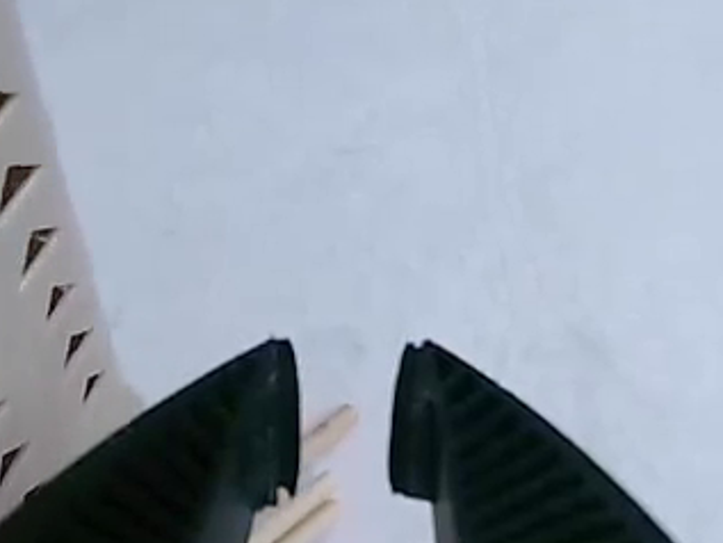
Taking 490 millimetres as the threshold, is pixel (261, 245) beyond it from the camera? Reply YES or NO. NO
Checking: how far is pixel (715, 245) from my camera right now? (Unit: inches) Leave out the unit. 11.6
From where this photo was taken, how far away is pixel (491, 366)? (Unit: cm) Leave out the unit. 27.5
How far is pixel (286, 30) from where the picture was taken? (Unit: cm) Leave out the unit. 34.2
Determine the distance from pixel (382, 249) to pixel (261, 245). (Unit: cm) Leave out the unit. 3.5
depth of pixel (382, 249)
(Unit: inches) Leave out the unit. 11.6
